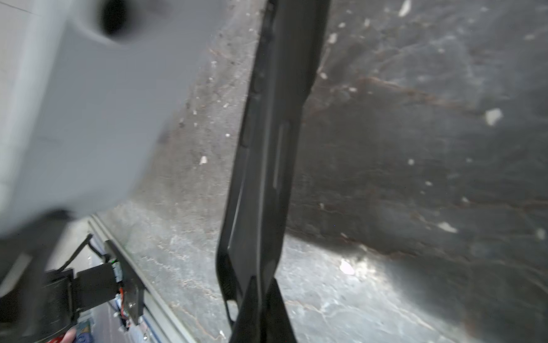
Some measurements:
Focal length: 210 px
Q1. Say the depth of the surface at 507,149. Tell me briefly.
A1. From the lens, the surface at 507,149 is about 89 millimetres away.

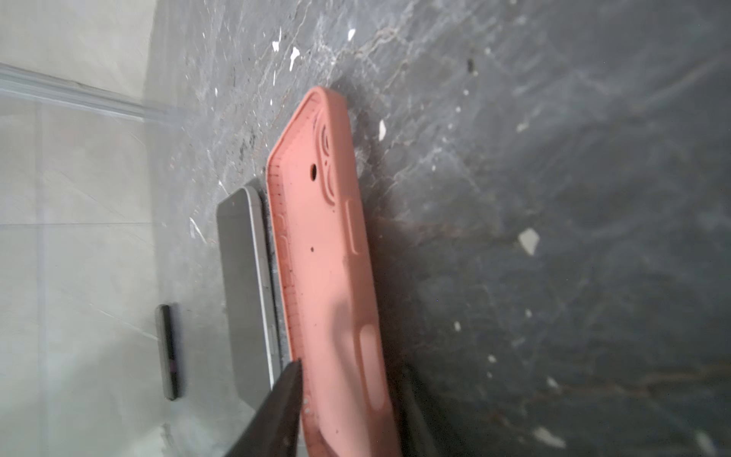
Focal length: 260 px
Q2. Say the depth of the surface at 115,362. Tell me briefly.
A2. From the lens, the surface at 115,362 is about 551 millimetres away.

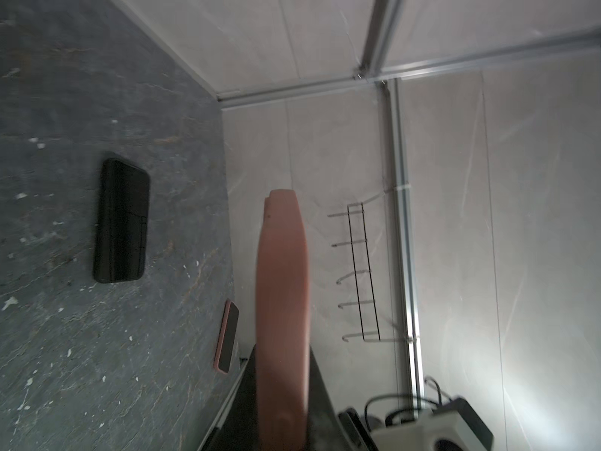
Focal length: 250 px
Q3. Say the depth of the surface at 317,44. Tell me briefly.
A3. From the lens, the surface at 317,44 is about 539 millimetres away.

